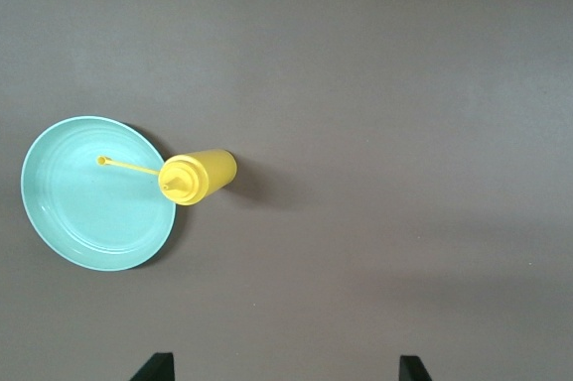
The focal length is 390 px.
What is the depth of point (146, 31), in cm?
46.1
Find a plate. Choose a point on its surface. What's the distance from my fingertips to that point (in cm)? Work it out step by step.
Where the fingertips would meet: pixel (289, 363), depth ≈ 16.4 cm
Plate: pixel (104, 217), depth ≈ 50.5 cm
Ahead = object depth - fingertip depth = 50.5 - 16.4 = 34.1 cm
Right of the fingertips ≈ -26.7 cm
Down from the fingertips ≈ -6.8 cm
Distance = √(ahead² + right² + down²) = √(34.1² + (-26.7)² + (-6.8)²) = 43.8 cm
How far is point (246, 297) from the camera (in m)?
0.534
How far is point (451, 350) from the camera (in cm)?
54.6
